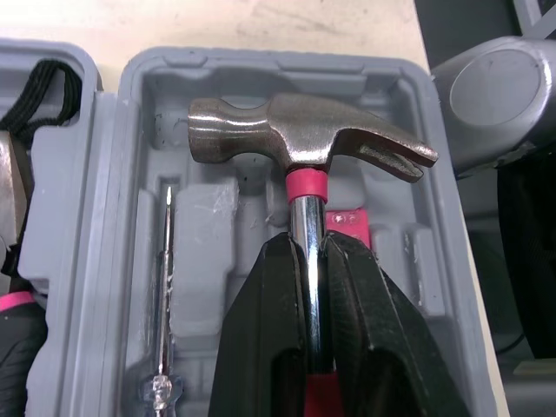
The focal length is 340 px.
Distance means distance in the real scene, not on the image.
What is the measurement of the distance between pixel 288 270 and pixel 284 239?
0.78 inches

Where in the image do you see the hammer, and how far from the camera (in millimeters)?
(304, 140), 101 millimeters

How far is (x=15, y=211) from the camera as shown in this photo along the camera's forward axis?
0.355 feet

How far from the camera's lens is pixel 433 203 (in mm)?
123

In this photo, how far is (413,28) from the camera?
16.8 centimetres

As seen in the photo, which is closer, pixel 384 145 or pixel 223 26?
pixel 384 145

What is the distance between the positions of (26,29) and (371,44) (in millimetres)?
153

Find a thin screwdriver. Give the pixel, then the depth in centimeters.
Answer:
(166,287), 10.6 centimeters

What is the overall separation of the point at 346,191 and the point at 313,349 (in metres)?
0.06

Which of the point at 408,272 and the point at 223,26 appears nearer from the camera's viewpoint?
the point at 408,272

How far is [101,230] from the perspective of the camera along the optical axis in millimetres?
106

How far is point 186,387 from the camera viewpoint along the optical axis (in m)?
0.10

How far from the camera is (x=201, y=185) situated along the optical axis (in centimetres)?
11.6

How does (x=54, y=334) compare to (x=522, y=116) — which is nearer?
(x=54, y=334)

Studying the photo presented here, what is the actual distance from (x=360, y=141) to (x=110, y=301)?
0.09m

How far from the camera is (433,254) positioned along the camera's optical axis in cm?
12.0

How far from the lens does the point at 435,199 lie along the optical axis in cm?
12.3

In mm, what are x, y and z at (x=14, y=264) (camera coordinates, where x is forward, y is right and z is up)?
(104, -81, -17)

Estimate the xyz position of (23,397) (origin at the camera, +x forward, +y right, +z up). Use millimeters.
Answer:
(94, -71, -52)
